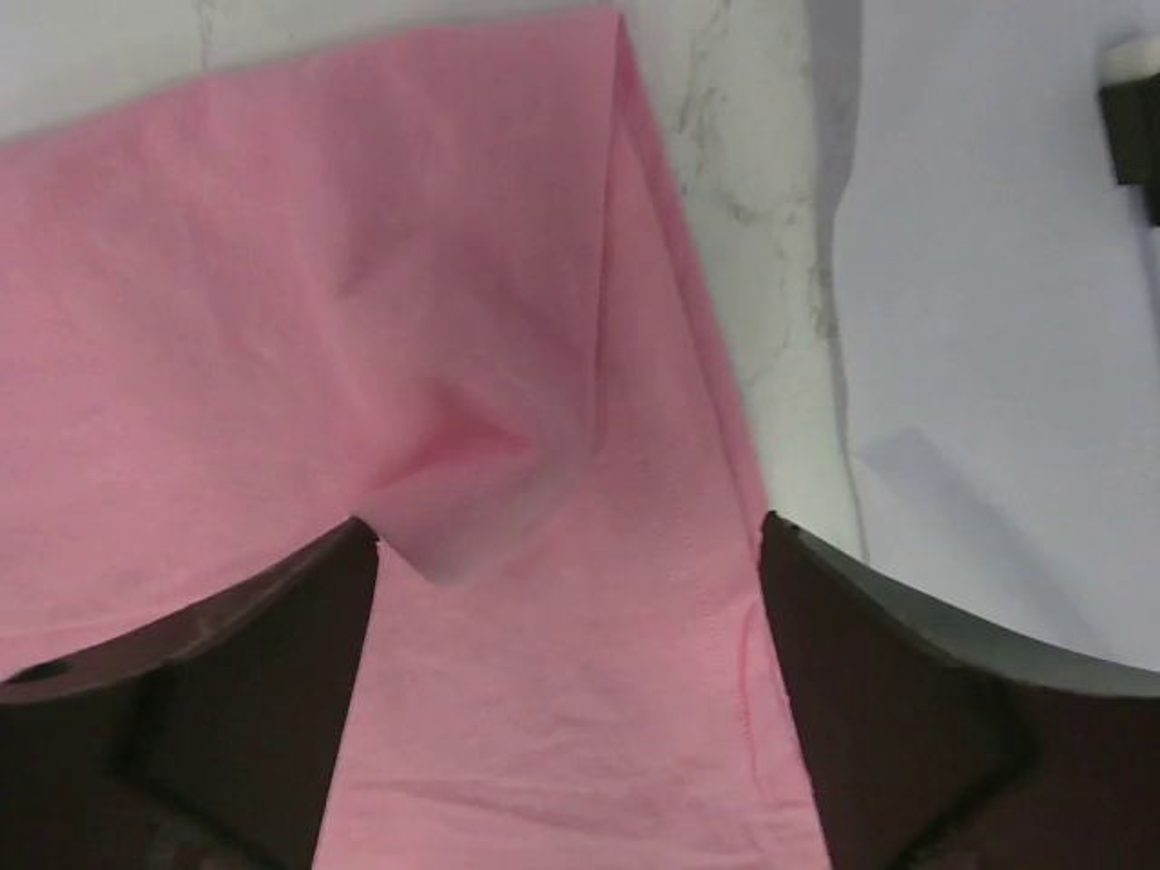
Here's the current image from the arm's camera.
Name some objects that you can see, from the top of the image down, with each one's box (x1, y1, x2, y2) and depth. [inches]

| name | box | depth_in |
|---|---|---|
| white paper sheet | [836, 0, 1160, 669] | 6.7 |
| pink cloth | [0, 11, 826, 870] | 6.6 |

